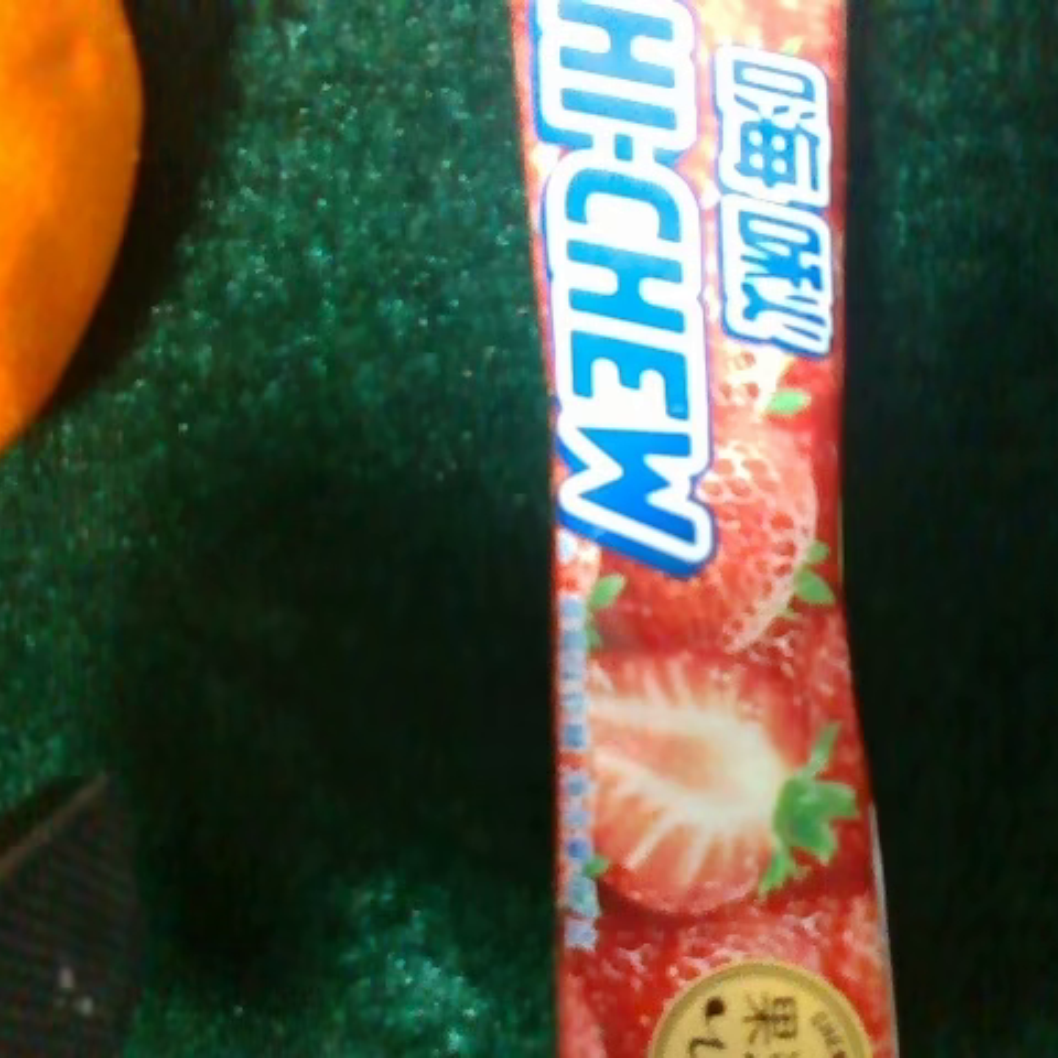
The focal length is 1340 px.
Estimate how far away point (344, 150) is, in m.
0.14
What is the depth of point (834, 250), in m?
0.12
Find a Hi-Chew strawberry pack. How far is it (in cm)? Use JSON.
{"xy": [684, 122], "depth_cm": 11.6}
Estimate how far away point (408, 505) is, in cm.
13.7
